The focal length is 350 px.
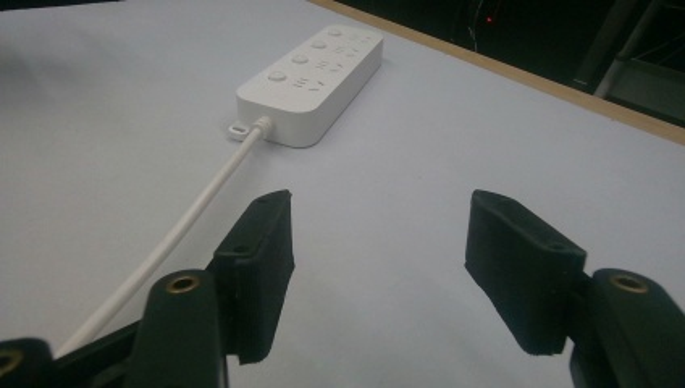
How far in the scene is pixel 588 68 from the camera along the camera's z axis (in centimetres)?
120.2

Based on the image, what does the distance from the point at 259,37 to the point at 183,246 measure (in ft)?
1.103

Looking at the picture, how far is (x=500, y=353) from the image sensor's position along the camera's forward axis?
0.159 metres

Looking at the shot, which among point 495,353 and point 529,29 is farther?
point 529,29

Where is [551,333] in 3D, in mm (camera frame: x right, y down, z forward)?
(46, 31, 77)

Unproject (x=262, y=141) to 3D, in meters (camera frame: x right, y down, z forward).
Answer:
(-0.061, -0.040, 0.269)

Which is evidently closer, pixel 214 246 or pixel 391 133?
pixel 214 246

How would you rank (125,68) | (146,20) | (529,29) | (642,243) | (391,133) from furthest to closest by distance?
1. (529,29)
2. (146,20)
3. (125,68)
4. (391,133)
5. (642,243)

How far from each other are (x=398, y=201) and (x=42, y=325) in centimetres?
19.2

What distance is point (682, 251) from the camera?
0.216 metres

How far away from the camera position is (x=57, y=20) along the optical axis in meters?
0.427

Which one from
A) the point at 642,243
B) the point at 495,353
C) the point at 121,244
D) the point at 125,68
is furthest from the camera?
the point at 125,68

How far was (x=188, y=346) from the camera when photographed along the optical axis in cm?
5.5

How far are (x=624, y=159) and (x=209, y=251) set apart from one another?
12.99 inches

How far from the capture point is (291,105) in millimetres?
252

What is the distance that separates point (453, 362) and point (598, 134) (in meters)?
0.280

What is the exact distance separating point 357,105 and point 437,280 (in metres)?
0.190

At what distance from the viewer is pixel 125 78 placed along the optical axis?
32.7 centimetres

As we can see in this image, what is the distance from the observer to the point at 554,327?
0.076m

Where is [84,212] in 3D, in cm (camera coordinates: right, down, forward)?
(-14.8, 1.1, 20.1)

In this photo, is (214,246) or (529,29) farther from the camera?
(529,29)

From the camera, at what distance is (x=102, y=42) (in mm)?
385

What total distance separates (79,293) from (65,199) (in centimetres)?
7.4
